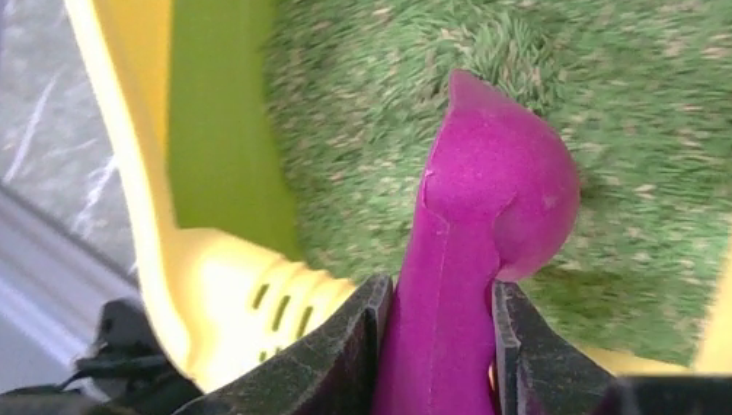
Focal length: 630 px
How far from the camera would you say the point at (x=723, y=45) is? Measure in centimetres. Format: JSON
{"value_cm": 21.9}
How far from the camera would you say the point at (x=607, y=91) is? Measure in centimetres. Format: JSON
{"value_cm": 24.0}
How far from the camera would you say the point at (x=357, y=354) is? Measure in centimetres. Format: JSON
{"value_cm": 11.2}
How far from the camera would you say the point at (x=715, y=262) is? Measure in centimetres. Format: JSON
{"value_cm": 22.8}
How far from the camera would you say the point at (x=141, y=26) is? Measure in centimetres. Format: JSON
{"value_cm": 26.3}
How far from the camera would you say the point at (x=435, y=358) is? Measure in centimetres. Format: JSON
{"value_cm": 11.7}
